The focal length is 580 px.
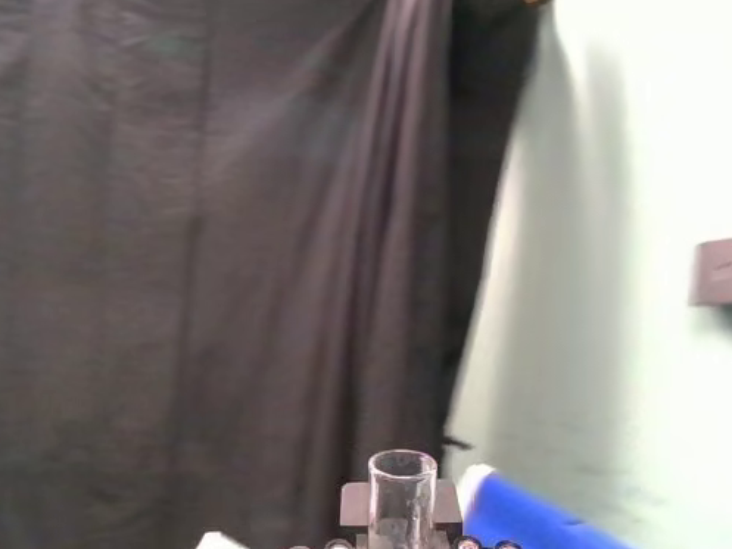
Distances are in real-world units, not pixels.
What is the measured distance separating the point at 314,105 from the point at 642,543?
102.1cm

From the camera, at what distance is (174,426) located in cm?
120.2

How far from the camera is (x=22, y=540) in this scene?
1164 mm

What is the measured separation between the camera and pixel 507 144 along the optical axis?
1278mm

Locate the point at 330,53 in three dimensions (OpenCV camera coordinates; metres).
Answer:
(-0.077, -0.481, 1.278)

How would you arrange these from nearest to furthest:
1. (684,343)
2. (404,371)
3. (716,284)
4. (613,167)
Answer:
(716,284) < (684,343) < (404,371) < (613,167)

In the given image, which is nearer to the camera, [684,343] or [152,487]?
[684,343]

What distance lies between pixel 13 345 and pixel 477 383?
102.7 cm

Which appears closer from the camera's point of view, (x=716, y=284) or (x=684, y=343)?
(x=716, y=284)

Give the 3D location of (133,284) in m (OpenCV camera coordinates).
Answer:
(-0.491, 0.022, 1.220)

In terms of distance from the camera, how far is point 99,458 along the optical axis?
3.889 ft

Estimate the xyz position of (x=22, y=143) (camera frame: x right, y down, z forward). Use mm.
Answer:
(-731, -279, 1233)

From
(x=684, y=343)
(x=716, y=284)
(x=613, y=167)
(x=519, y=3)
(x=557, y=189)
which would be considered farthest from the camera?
(x=519, y=3)

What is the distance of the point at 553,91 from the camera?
126.1 cm

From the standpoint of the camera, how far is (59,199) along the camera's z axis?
122.7cm

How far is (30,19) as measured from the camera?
1259mm

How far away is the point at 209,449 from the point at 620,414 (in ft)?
2.625

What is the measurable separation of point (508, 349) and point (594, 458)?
0.350 m

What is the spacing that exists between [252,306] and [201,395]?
0.215 m

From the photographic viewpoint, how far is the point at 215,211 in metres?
1.239

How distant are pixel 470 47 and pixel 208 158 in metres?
0.620

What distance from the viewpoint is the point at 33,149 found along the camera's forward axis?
4.047 ft

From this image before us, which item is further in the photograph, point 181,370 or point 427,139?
point 181,370
